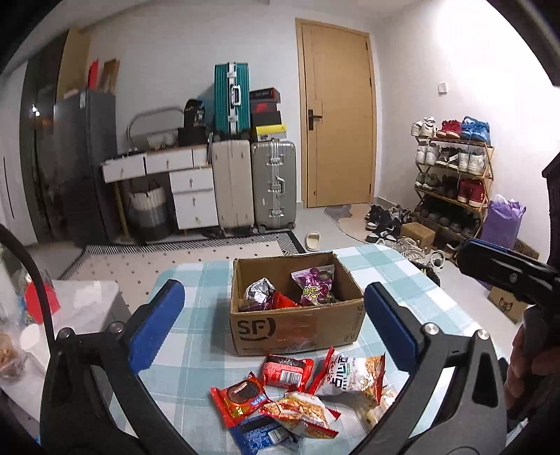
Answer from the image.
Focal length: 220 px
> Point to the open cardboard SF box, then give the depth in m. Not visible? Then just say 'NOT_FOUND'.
[297, 325], 0.34 m
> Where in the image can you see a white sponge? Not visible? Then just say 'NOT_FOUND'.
NOT_FOUND
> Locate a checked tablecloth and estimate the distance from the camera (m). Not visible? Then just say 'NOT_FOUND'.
[196, 301], 0.53 m
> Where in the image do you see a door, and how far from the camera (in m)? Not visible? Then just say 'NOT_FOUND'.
[337, 116], 2.63 m
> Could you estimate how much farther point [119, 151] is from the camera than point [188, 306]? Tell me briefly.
Taking point [188, 306] as the reference, point [119, 151] is farther away by 1.48 m.
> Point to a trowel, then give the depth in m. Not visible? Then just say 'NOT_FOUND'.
NOT_FOUND
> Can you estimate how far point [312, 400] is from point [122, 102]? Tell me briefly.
From point [122, 102] to point [312, 400] it is 2.95 m.
